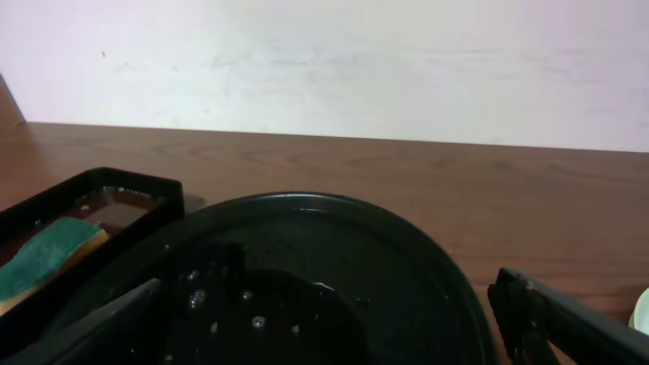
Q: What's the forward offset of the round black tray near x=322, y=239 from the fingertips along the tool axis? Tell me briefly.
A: Around 0.237 m to go.
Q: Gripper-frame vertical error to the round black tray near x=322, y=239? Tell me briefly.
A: Go 0.142 m down.
